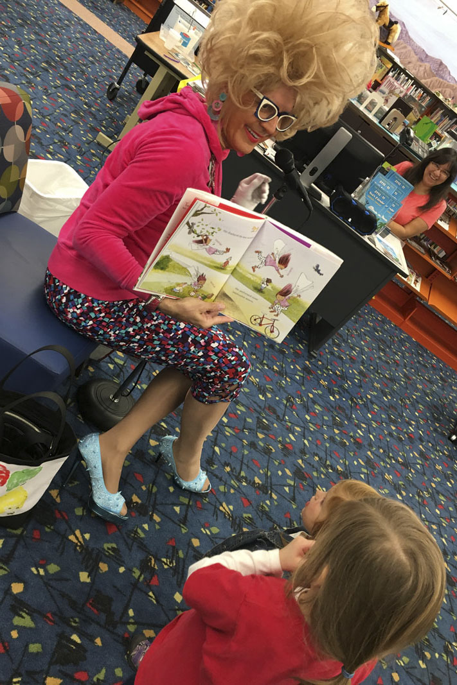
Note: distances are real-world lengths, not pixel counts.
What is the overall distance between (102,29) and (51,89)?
2.77 m

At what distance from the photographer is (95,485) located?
1546 millimetres

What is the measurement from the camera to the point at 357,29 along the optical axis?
114 cm

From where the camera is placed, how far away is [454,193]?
499 centimetres

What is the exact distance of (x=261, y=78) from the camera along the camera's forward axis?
3.81 ft

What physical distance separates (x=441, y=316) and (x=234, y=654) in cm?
489

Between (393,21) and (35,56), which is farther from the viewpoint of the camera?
(393,21)

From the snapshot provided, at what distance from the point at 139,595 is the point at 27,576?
1.15 feet

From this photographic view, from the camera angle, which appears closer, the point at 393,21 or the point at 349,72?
the point at 349,72

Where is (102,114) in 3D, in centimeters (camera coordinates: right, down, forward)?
(-102, -185, 394)

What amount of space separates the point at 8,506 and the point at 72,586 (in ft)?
1.05

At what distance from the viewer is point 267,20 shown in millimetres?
1117

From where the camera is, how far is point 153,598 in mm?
1504

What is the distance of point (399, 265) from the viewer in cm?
305

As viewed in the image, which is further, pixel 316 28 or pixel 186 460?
pixel 186 460

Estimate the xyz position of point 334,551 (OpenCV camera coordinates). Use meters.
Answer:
(0.18, 0.37, 0.85)

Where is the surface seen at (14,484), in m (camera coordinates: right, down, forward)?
(-0.52, 0.35, 1.18)

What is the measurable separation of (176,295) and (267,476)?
3.97ft

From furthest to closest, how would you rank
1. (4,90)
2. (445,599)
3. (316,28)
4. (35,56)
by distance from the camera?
(35,56) → (445,599) → (4,90) → (316,28)

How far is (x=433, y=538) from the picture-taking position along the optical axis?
2.96 ft

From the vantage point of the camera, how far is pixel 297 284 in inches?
55.4

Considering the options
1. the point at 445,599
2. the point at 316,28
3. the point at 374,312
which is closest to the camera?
the point at 316,28

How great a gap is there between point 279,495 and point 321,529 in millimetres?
1290
